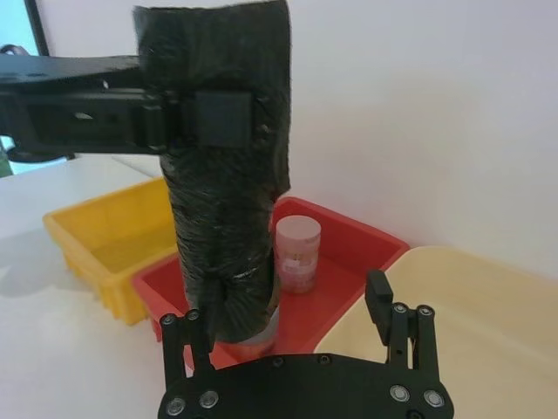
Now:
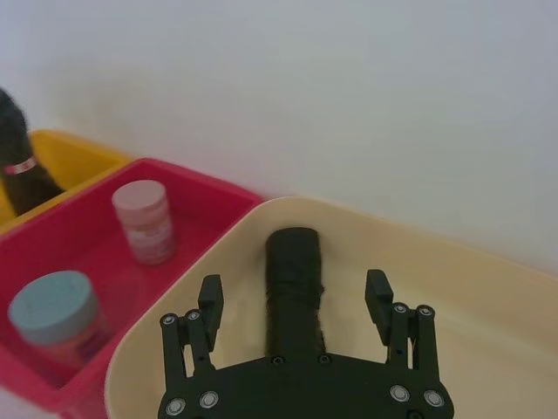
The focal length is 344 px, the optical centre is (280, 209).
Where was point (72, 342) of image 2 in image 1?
[259, 346]
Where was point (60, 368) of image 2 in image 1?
hidden
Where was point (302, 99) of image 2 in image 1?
[466, 158]
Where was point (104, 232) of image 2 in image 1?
hidden
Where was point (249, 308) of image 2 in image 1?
hidden
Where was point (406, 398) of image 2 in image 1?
on the gripper
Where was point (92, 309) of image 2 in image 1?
[277, 320]
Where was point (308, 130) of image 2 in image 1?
[465, 186]
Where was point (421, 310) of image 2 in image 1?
on the gripper
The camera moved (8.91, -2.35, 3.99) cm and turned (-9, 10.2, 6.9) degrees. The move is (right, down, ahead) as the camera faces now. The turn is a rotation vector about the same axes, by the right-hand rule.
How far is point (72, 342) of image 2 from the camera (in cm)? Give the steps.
Same point in image 1: (259, 346)
Lens distortion: small
With the camera's turn undone = (259, 346) rotated by (9, -10.2, -6.9) degrees = (212, 294)
Disparity in x = 212 - 72 = 140 px
Pixels from centre = 212 - 280 = -68 px
Depth = (focal length * move right - pixels from centre * move ahead) / disparity = (344 * 8.91 - (-68) * 3.99) / 140 = (3065.04 - (-271.32)) / 140 = 3336.36 / 140 = 23.8 cm
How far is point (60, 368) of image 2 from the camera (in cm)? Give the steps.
Same point in image 1: hidden, so can't triangulate
Estimated depth ≈ 25.4 cm
